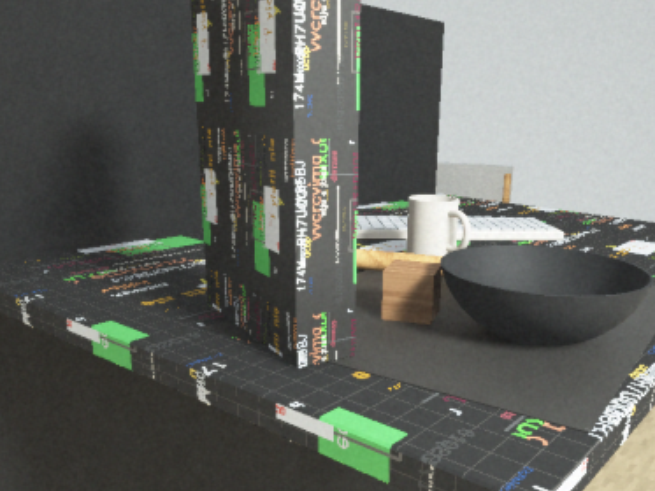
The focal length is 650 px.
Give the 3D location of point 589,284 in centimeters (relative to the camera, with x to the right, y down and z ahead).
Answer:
(26.6, 3.9, 64.1)

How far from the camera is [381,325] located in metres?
0.62

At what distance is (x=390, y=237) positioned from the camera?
1.01 m

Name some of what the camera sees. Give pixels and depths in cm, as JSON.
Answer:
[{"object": "bowl", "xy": [545, 276], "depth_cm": 67.0}, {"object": "box", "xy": [281, 142], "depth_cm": 49.6}, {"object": "mug", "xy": [434, 225], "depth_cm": 85.0}, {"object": "block", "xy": [411, 291], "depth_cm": 61.9}]

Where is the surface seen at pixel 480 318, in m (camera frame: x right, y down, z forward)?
(0.133, 0.063, 0.557)

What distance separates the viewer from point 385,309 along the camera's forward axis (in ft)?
2.07

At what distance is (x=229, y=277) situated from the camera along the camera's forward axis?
0.62 meters

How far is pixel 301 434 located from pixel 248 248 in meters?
0.18

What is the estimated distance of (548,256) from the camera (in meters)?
0.67

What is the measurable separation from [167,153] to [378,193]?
1.698ft

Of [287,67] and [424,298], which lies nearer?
[287,67]

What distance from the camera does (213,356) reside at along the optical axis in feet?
1.79

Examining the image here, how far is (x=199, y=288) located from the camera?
0.74 m

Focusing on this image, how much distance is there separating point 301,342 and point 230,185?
0.534ft

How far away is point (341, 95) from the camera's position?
19.30 inches

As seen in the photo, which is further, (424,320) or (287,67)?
(424,320)

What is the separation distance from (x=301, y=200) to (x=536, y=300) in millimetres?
199
